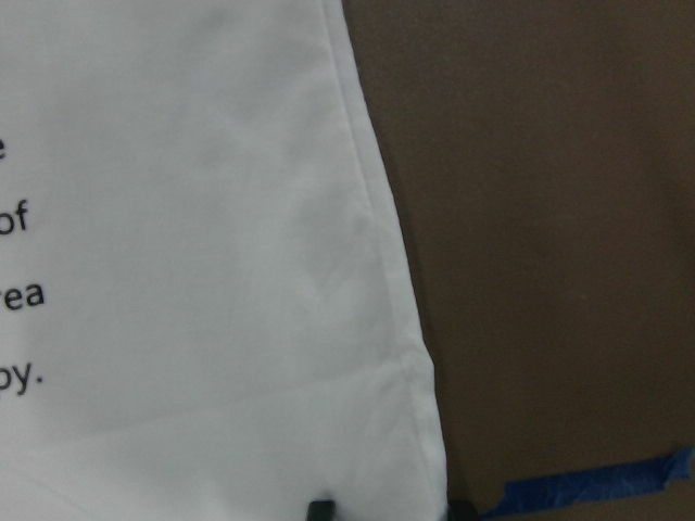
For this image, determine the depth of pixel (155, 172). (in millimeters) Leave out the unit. 149
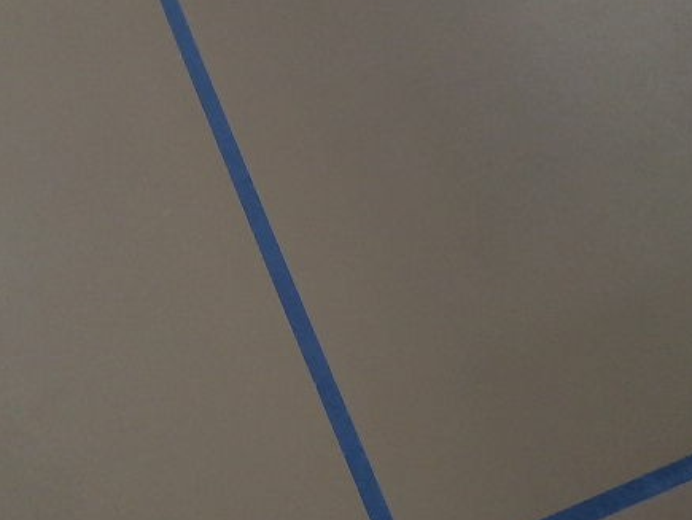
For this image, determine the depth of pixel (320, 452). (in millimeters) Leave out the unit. 348
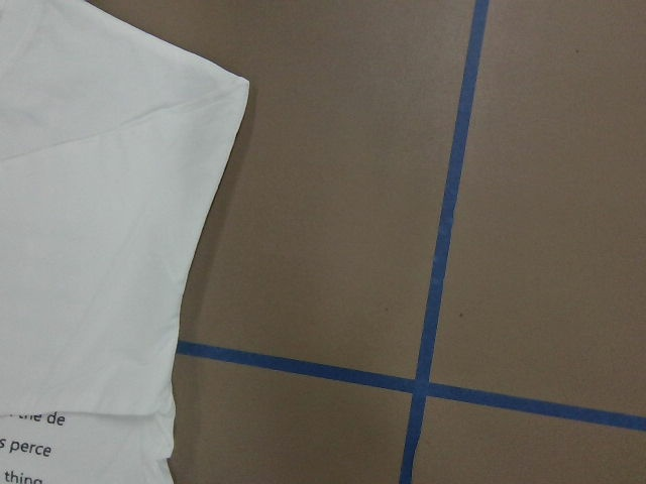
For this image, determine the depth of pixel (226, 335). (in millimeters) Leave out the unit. 348
